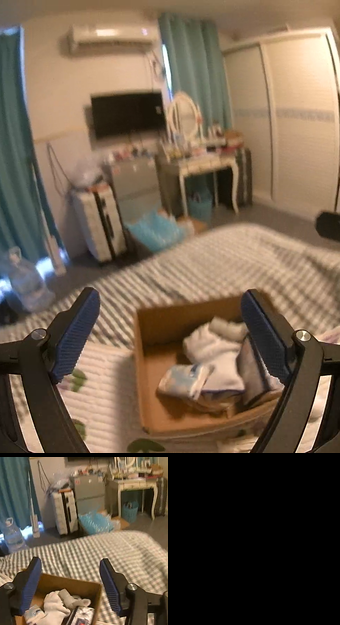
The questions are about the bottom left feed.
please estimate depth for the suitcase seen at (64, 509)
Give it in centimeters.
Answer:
163.1
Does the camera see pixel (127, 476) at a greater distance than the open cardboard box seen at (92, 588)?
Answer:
Yes
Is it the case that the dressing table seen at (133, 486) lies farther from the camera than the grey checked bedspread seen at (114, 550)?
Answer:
Yes
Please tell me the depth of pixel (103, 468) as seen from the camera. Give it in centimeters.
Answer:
182.3
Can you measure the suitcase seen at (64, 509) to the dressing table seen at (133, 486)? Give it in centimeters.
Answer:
101.3
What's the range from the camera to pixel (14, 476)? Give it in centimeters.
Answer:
161.1
